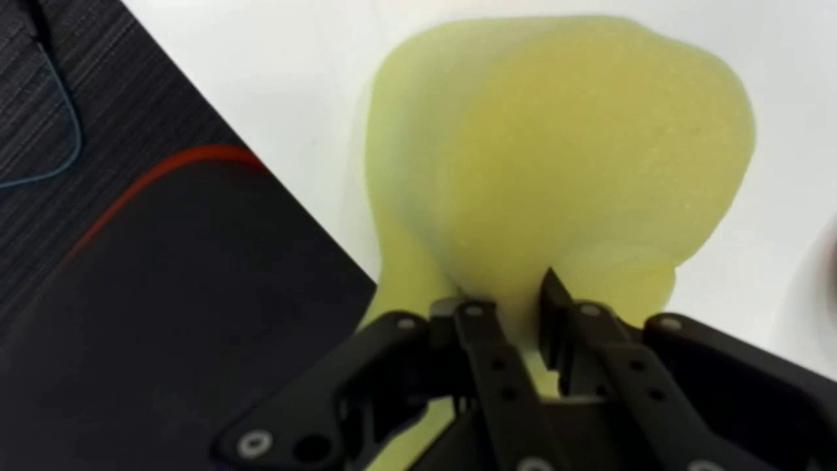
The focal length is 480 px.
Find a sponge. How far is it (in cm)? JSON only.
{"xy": [588, 144], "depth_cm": 13.1}
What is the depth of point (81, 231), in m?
0.87
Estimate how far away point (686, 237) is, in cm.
14.9
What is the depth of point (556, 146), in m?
0.13
